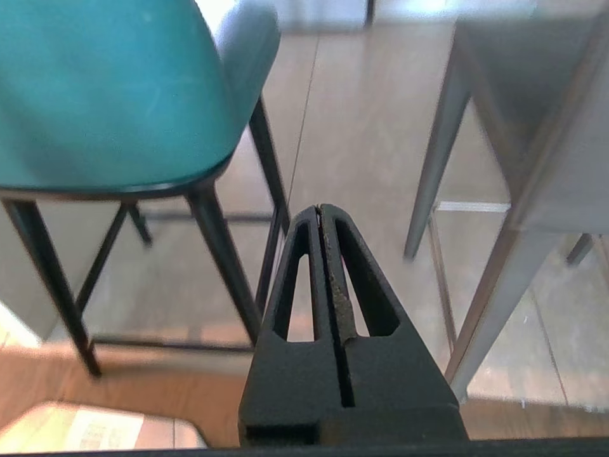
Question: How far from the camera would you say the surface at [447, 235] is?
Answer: around 1115 mm

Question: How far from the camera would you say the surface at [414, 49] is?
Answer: around 1832 mm

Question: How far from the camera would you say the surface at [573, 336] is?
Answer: around 902 mm

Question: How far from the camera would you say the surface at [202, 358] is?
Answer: around 899 mm

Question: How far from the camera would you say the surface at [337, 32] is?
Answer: around 1981 mm

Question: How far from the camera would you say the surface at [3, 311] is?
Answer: around 820 mm

